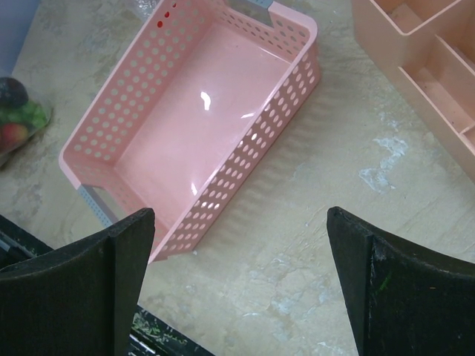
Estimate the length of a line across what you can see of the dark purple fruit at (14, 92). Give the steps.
Real span ≈ 4.8 cm
Opposite edges: (14, 78), (14, 107)
Apparent span = 107 - 78 = 29 px
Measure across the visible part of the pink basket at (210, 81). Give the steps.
Real span ≈ 21.5 cm
Opposite edges: (121, 58), (258, 160)
Apparent span = √((258 - 121)² + (160 - 58)²) = 171 px
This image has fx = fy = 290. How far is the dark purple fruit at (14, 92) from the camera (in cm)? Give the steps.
Depth = focal length · real span / apparent span = 290 · 4.8 / 29 = 48.0 cm
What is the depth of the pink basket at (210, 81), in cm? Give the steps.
Depth = focal length · real span / apparent span = 290 · 21.5 / 171 = 36.5 cm
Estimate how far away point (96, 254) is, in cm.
9.0
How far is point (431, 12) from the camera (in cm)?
28.0
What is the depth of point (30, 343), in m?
0.066
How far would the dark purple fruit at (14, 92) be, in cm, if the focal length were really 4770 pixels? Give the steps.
Depth = focal length · real span / apparent span = 4770 · 4.8 / 29 = 789.5 cm
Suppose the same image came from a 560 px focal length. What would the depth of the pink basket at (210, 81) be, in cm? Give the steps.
Depth = focal length · real span / apparent span = 560 · 21.5 / 171 = 70.4 cm
